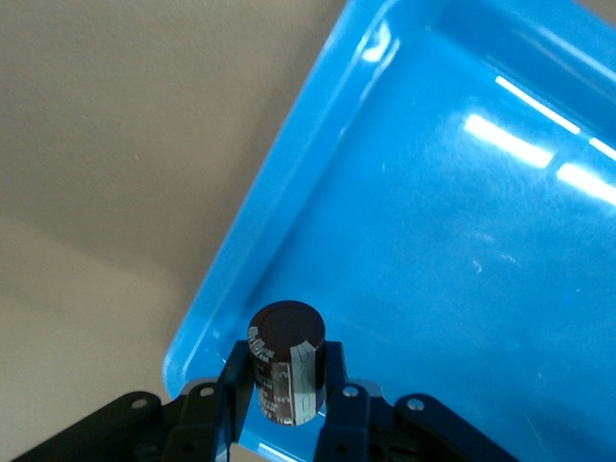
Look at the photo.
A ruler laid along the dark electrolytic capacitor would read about 0.049 metres.
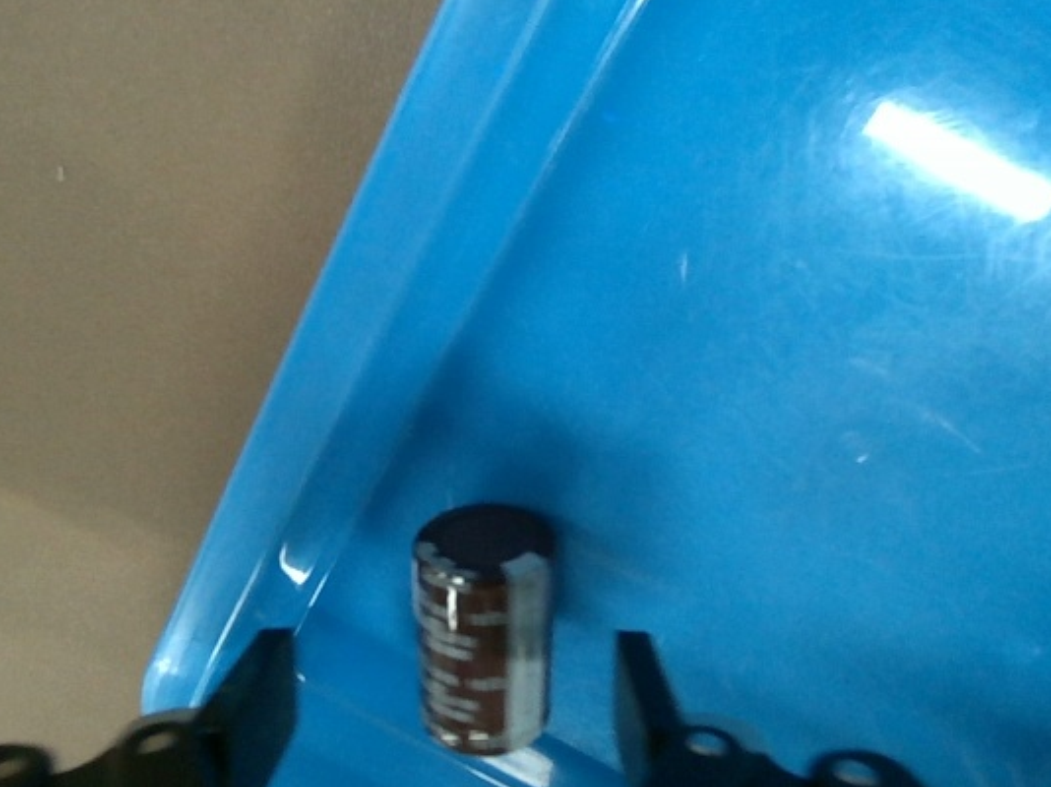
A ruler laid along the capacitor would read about 0.051 metres.
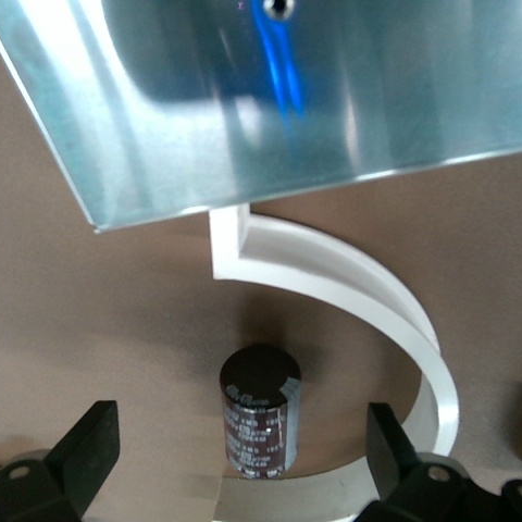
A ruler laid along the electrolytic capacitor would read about 0.054 metres.
